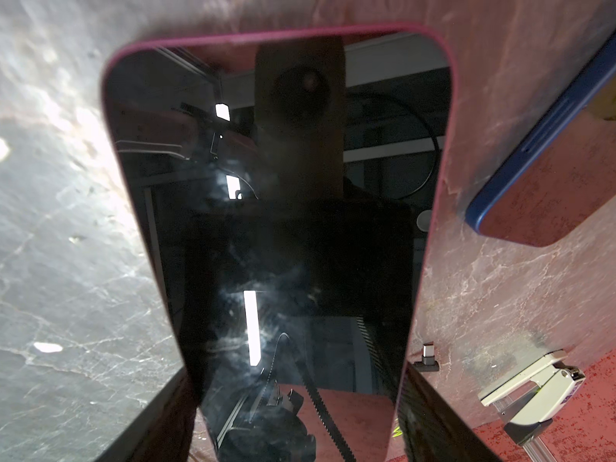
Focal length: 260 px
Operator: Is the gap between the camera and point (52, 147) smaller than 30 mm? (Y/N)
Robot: N
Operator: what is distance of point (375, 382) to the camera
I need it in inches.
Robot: approx. 3.5 in
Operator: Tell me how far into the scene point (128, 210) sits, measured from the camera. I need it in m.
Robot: approx. 0.073 m
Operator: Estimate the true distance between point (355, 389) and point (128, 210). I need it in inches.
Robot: approx. 3.6 in
